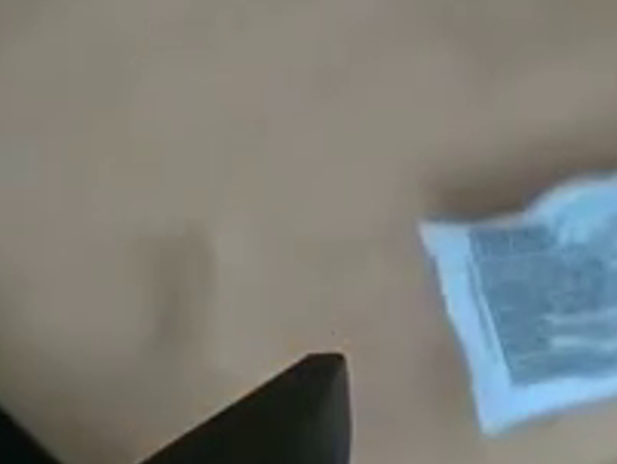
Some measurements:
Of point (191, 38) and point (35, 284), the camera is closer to point (191, 38).
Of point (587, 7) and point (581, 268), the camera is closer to point (587, 7).
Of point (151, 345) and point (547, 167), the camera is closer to point (547, 167).
